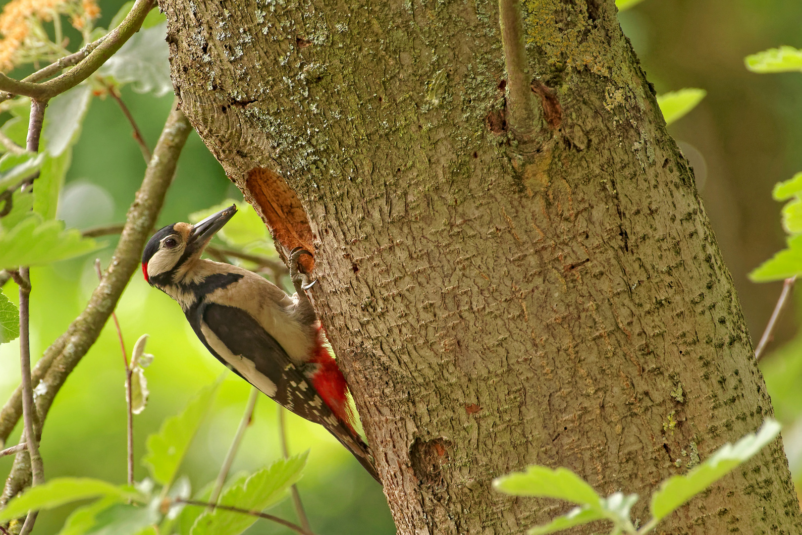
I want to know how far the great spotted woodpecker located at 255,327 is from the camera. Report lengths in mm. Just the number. 568
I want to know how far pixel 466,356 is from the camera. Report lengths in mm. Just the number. 369
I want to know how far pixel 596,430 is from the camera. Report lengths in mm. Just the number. 360
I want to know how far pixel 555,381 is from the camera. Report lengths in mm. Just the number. 362
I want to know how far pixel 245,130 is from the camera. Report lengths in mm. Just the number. 388
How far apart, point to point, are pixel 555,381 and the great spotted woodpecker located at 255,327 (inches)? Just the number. 9.7
